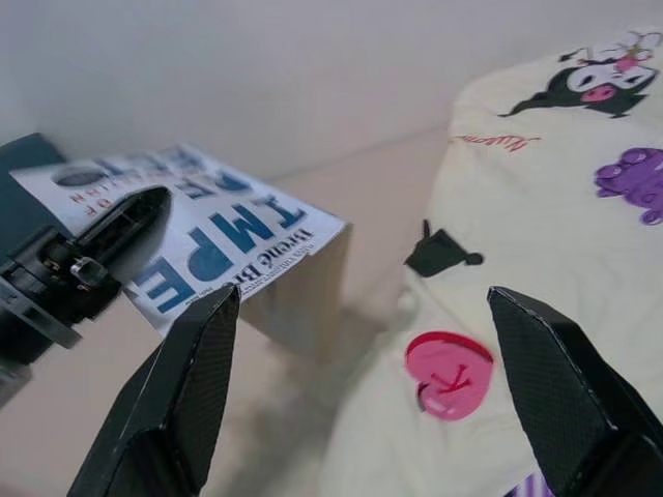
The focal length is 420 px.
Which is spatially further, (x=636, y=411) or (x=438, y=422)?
(x=438, y=422)

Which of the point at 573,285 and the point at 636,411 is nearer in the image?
the point at 636,411

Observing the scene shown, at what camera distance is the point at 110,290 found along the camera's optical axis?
25.6 cm

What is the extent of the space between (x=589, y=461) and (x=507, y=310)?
39 millimetres

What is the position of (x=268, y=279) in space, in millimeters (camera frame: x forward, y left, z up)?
(264, 40, -23)

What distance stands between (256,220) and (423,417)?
0.181 m

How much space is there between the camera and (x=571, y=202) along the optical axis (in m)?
0.427

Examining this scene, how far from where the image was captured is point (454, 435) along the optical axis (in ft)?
0.879

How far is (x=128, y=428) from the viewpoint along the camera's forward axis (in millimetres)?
65

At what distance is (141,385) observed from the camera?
7.3 cm

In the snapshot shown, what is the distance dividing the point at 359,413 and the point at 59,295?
0.727 ft

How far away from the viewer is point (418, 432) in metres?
0.284

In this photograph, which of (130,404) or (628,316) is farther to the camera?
(628,316)

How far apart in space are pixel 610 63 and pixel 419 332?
0.618m

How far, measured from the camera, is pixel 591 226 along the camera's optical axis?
382mm

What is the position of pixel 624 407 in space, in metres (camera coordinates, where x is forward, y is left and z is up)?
(0.069, -0.048, -0.027)

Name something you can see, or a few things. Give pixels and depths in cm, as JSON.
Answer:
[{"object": "book", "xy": [224, 233], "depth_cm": 28.5}]

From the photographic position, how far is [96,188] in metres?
0.301
